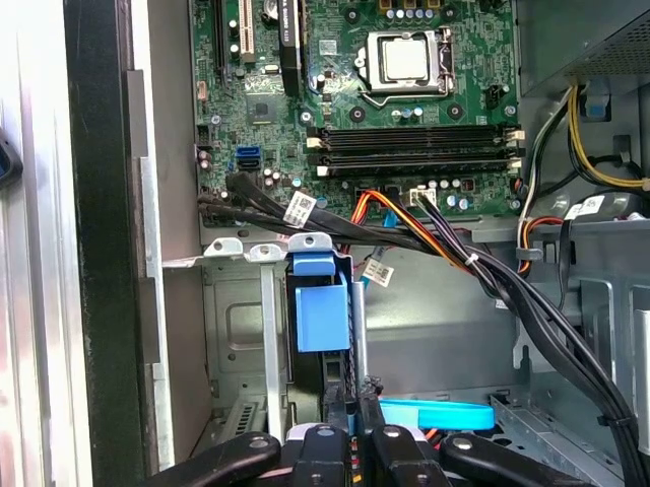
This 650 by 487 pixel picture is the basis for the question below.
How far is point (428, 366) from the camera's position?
0.327 m

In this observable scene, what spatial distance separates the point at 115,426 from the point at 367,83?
0.885 feet

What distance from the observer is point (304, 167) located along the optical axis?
300 millimetres

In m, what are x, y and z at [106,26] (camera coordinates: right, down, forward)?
(-0.077, -0.078, 0.139)

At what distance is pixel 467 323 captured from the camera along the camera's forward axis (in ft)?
1.079

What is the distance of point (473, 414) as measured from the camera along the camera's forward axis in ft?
0.550

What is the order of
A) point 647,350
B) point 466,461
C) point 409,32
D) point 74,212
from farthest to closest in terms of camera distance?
point 409,32
point 647,350
point 74,212
point 466,461

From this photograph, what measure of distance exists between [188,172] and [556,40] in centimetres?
26.9

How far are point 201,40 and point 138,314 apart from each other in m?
0.237

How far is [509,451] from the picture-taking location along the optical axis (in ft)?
0.341

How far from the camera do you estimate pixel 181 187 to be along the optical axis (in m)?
0.251

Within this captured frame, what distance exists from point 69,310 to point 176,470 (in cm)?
27.1

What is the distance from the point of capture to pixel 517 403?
1.060ft

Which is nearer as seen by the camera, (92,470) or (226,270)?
(92,470)

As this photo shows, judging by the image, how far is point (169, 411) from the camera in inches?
5.89

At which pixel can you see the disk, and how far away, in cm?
(340, 380), 16.8 cm

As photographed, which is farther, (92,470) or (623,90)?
(623,90)

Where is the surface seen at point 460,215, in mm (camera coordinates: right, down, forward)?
(105, -25, 312)
